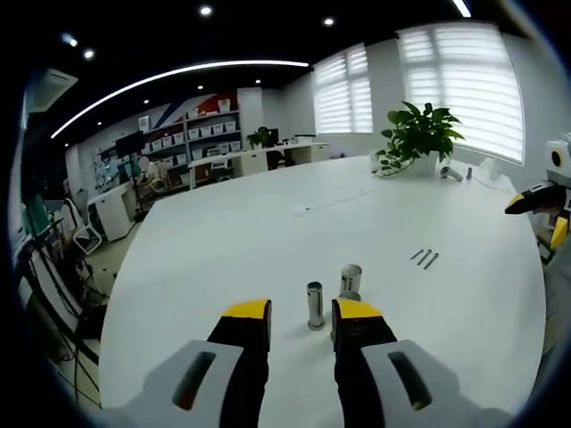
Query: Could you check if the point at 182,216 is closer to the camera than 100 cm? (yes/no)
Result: Yes
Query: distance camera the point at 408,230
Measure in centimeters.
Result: 33.5 cm
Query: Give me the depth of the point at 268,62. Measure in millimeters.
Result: 2998 mm
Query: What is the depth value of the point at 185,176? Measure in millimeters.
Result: 4432 mm
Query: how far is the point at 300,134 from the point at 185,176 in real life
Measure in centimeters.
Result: 339.5 cm
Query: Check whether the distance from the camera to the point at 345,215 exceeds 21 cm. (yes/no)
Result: Yes
